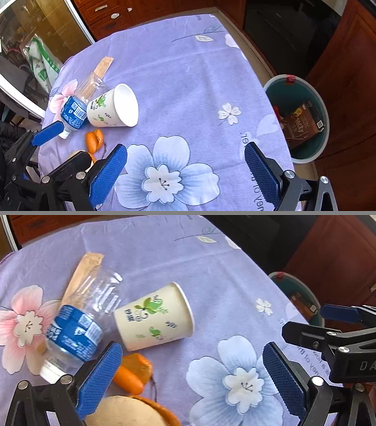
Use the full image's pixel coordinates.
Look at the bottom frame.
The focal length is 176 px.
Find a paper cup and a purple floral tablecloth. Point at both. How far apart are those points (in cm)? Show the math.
Paper cup: pixel (153, 315), depth: about 18.2 cm
Purple floral tablecloth: pixel (167, 246), depth: about 35.3 cm
Gap across the image: about 12.3 cm
Depth gap = 35.3 - 18.2 = 17.1 cm
Straight-line distance = sqrt(gap across the image^2 + depth gap^2) = sqrt(12.3^2 + 17.1^2) = 21.1 cm
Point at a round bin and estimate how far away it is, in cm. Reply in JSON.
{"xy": [296, 287], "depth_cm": 49.9}
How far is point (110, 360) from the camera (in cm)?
9.3
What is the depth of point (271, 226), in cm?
68.6
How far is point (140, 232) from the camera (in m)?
0.368
